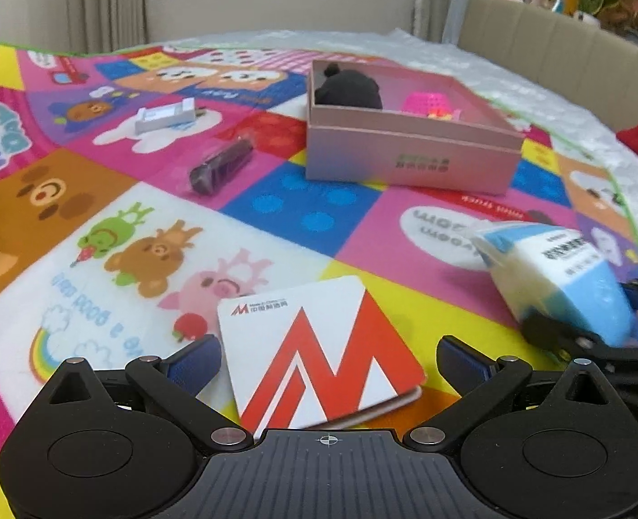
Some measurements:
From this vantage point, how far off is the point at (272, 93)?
Maybe 44.9 cm.
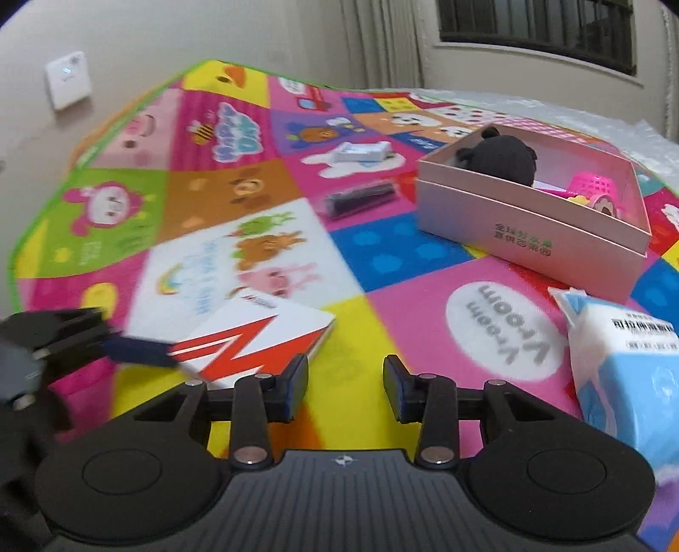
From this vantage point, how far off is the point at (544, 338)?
Maybe 16.6 cm.
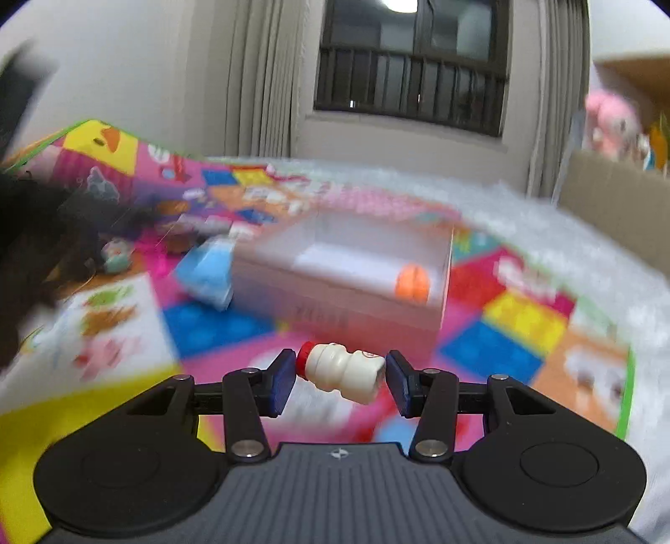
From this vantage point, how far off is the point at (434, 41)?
Maybe 169.4 cm.
